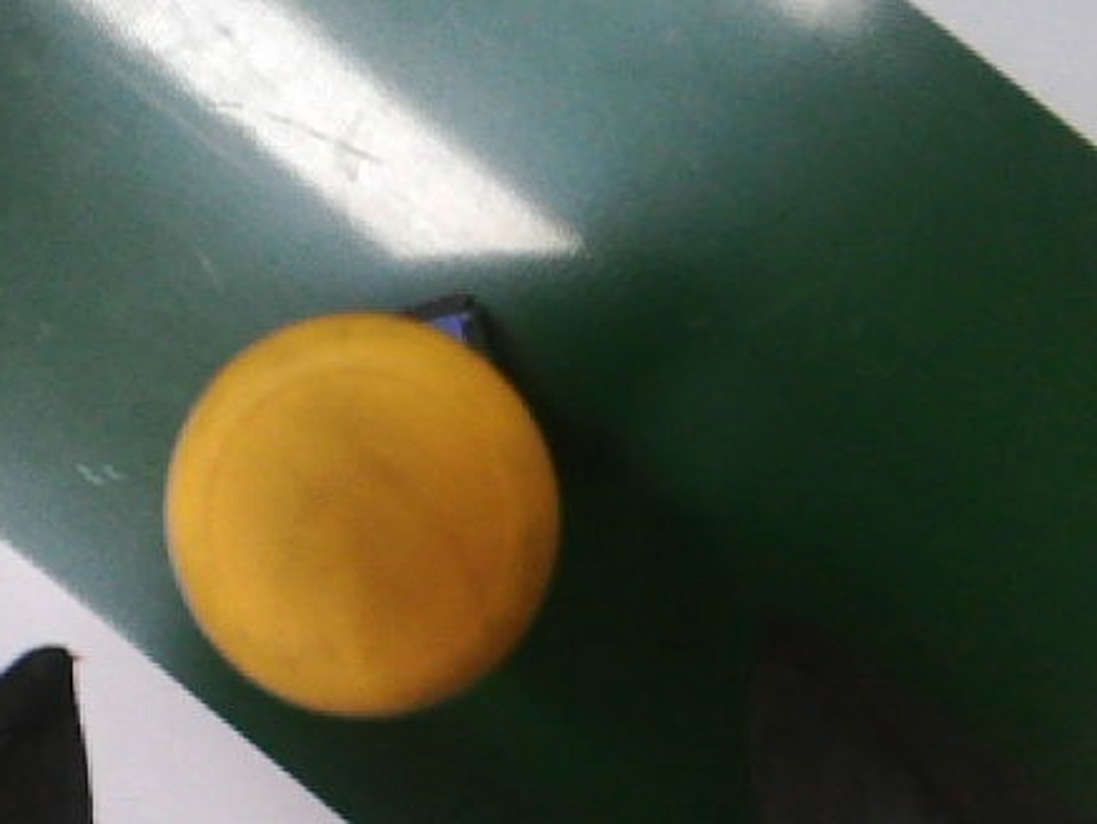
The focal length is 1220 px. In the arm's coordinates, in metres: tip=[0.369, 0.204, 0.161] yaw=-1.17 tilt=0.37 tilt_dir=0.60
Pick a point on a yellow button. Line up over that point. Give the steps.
Yellow button: pixel (367, 511)
Spot straight below the gripper: (431, 720)
Offset right in the picture ≈ -0.005 m
Offset up in the picture ≈ 0.021 m
Picture right, in the arm's axes = (cos(yaw), sin(yaw)) = (cos(-1.17), sin(-1.17)) = (0.390, -0.921)
Picture up, in the arm's axes = (-sin(yaw), cos(yaw)) = (0.921, 0.390)
Move = offset right * picture right + offset up * picture up = -0.005 * (0.390, -0.921) + 0.021 * (0.921, 0.390) = (0.017, 0.013) m
Goal = tip + move = (0.369, 0.204) + (0.017, 0.013) = (0.386, 0.217) m
Distance to move = sqrt(0.017^2 + 0.013^2) = 0.021 m
Already lined up (within 0.02 m)? 0.021 >= 0.02, so no
